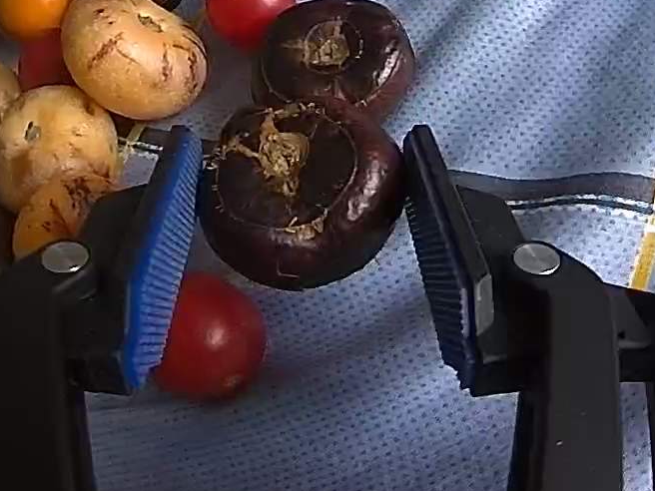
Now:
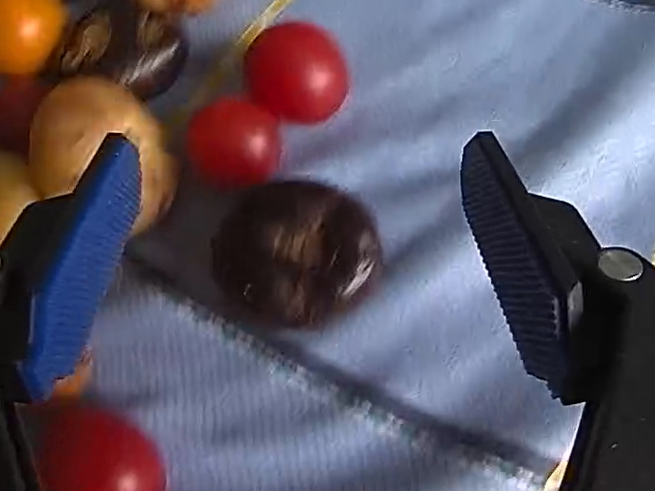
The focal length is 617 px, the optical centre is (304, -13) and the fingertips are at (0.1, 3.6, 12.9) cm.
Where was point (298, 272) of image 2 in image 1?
[331, 72]
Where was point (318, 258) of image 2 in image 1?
[346, 54]
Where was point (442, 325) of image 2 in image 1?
[492, 93]
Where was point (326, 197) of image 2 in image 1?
[339, 6]
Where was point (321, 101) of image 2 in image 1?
out of view
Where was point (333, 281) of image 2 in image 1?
[367, 68]
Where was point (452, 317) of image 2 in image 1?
[499, 84]
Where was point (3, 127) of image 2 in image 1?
[42, 72]
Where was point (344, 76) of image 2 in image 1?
out of view
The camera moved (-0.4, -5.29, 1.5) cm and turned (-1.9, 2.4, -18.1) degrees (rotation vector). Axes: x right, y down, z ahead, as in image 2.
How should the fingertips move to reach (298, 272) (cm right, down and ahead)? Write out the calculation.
Same point in image 1: (331, 72)
Lens distortion: too large to triangulate
Estimated depth ≈ 13.9 cm
Right of the camera ≈ -0.1 cm
Down from the camera ≈ 7.0 cm
From the fingertips = (right, down, depth) - fingertips = (-0.1, 7.0, 13.9) - (0.1, 3.6, 12.9) = (-0.2, 3.4, 1.0) cm
Between the fingers? no
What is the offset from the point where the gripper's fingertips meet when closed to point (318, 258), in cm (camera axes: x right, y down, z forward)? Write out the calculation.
Same point in image 1: (346, 54)
Lens distortion: too large to triangulate
Estimated depth ≈ 14.1 cm
Right of the camera ≈ 0.3 cm
Down from the camera ≈ 6.7 cm
From the fingertips = (right, down, depth) - fingertips = (0.3, 6.7, 14.1) - (0.1, 3.6, 12.9) = (0.2, 3.1, 1.2) cm
Between the fingers? no
